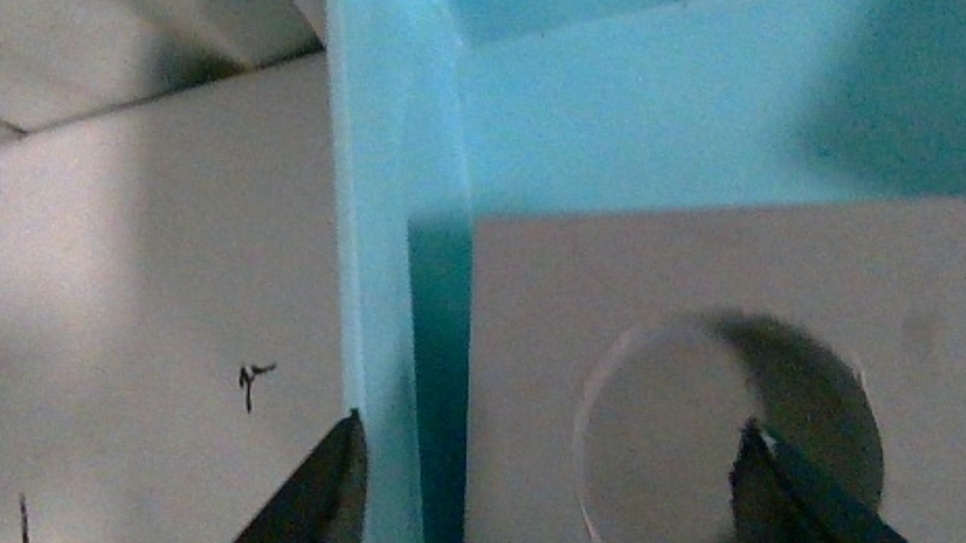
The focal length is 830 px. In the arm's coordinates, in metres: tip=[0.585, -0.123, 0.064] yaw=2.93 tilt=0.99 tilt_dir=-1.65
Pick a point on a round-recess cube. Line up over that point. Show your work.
Round-recess cube: pixel (708, 281)
Going straight down, the gripper lands at: (559, 495)
Error right in the image ≈ 0.029 m
Error up in the image ≈ 0.036 m
Image right, in the arm's axes = (cos(yaw), sin(yaw)) = (cos(2.93), sin(2.93)) = (-0.978, 0.210)
Image up, in the arm's axes = (-sin(yaw), cos(yaw)) = (-0.210, -0.978)
Move = error right × image right + error up × image up = 0.029 × (-0.978, 0.210) + 0.036 × (-0.210, -0.978) = (-0.036, -0.029) m
Target = tip + move = (0.585, -0.123) + (-0.036, -0.029) = (0.549, -0.152) m
Distance to move = √((-0.036)² + (-0.029)²) = 0.046 m
Lined up before the move (within 0.02 m)? 0.046 ≥ 0.02, so no
